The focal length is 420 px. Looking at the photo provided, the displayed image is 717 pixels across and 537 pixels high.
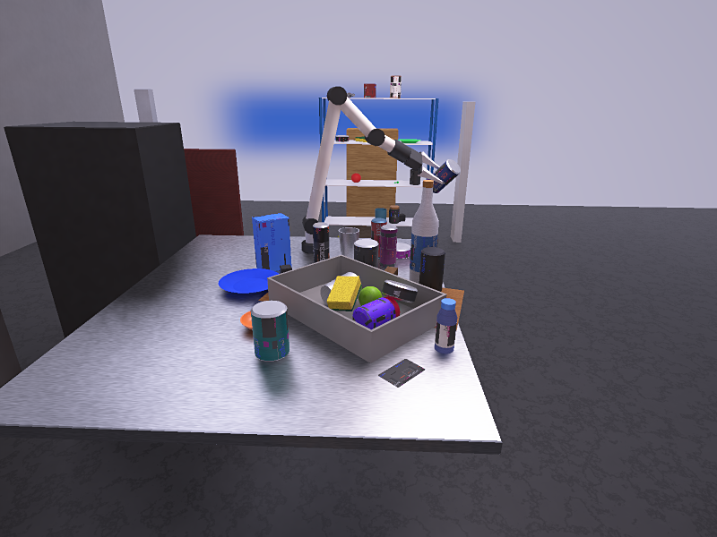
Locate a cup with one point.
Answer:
(348, 241)

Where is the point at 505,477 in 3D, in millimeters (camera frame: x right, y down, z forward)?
(537, 766, 1549)

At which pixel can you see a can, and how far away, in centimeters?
(388, 245), 134.4 centimeters

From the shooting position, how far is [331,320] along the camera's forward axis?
943 millimetres

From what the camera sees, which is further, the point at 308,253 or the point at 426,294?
the point at 308,253

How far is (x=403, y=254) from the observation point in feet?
4.741

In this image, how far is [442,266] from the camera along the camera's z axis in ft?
3.825

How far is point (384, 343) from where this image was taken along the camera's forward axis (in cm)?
89.3

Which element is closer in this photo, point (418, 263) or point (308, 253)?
point (418, 263)

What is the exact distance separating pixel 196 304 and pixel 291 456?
828 millimetres

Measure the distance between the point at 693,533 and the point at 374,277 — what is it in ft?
4.353

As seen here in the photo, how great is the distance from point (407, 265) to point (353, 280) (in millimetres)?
407

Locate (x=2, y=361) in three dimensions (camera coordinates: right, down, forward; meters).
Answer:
(-1.690, 0.440, 2.006)

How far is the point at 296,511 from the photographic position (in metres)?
1.414

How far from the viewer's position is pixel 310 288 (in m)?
1.214

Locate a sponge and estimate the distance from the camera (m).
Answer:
(344, 293), 1.010 m

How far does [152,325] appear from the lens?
1.020m

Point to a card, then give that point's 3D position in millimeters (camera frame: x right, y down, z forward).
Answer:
(401, 372), at (87, 210, 850)

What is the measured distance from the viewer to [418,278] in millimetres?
1246

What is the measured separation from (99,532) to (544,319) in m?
2.458

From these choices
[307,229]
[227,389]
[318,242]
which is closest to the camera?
[227,389]
